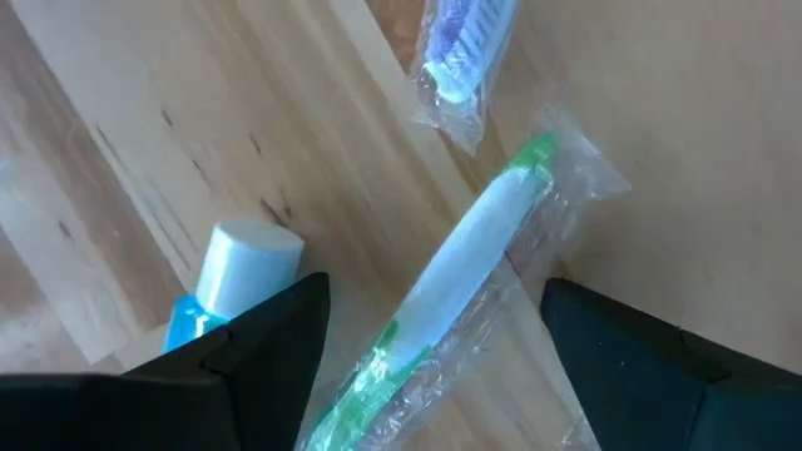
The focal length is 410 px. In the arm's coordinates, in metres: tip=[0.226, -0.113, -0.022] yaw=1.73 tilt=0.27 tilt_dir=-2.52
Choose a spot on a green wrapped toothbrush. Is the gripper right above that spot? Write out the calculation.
Green wrapped toothbrush: pixel (437, 307)
Where the gripper would land: (441, 299)
Error right in the picture ~ 0.000 m
Error up in the picture ~ 0.004 m
Picture right, in the arm's axes = (cos(yaw), sin(yaw)) = (cos(1.73), sin(1.73)) = (-0.159, 0.987)
Picture up, in the arm's axes = (-sin(yaw), cos(yaw)) = (-0.987, -0.159)
Move = error right * picture right + error up * picture up = 0.000 * (-0.159, 0.987) + 0.004 * (-0.987, -0.159) = (-0.004, -0.001) m
Target = tip + move = (0.226, -0.113) + (-0.004, -0.001) = (0.222, -0.114) m
Length of the move = sqrt((-0.004)**2 + (-0.001)**2) = 0.004 m
Lined up (within 0.02 m)? 0.004 < 0.02, so yes
